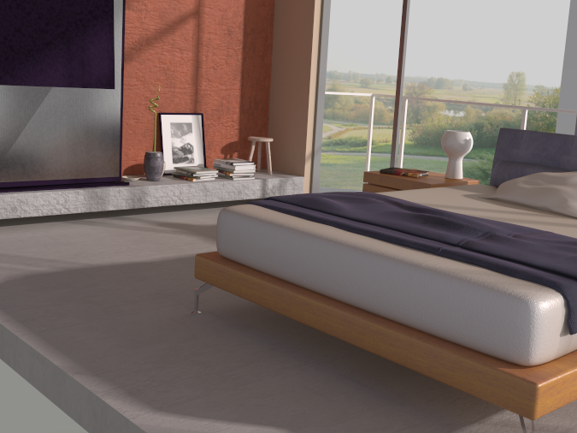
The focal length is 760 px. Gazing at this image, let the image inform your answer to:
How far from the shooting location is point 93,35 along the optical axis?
5787mm

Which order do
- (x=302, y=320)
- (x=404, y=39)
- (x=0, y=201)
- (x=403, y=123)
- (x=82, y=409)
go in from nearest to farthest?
(x=82, y=409)
(x=302, y=320)
(x=0, y=201)
(x=404, y=39)
(x=403, y=123)

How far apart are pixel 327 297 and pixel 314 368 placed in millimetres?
311

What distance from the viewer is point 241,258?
365cm

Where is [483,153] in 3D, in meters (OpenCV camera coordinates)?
(6.30, -2.03, 24.27)

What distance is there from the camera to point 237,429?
8.79ft

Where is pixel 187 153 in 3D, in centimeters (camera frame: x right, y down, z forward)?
(-92, -57, 693)

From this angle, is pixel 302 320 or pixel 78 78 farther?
pixel 78 78

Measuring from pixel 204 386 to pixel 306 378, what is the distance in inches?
16.7

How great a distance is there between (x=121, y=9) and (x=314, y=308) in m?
3.65

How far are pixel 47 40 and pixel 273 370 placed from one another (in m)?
3.47

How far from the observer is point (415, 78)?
23784mm

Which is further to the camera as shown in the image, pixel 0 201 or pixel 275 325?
pixel 0 201

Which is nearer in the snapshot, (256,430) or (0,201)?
(256,430)

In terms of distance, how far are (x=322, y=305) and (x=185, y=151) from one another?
13.2 ft

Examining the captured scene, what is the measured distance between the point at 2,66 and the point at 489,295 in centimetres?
410

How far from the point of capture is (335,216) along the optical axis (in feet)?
11.9

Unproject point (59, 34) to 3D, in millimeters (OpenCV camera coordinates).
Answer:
(-1685, -1338, 5614)

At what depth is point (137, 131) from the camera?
664 cm

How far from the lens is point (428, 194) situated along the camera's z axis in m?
4.55

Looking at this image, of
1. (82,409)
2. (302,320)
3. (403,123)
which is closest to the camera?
(82,409)

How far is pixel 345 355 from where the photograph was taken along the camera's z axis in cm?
343

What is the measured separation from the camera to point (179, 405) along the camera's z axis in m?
2.84
